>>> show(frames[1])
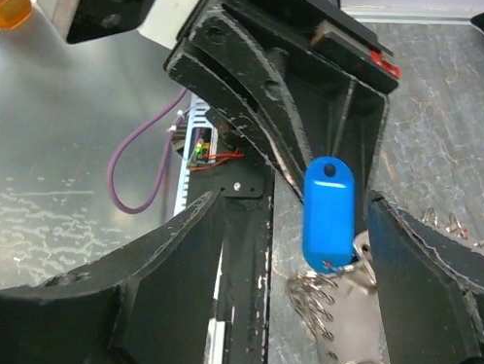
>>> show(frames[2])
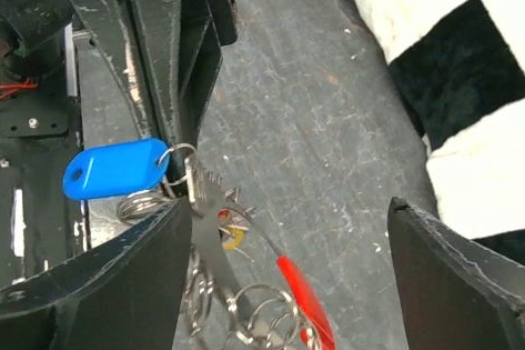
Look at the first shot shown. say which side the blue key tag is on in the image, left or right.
Right
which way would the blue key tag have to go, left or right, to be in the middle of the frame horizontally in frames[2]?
Right
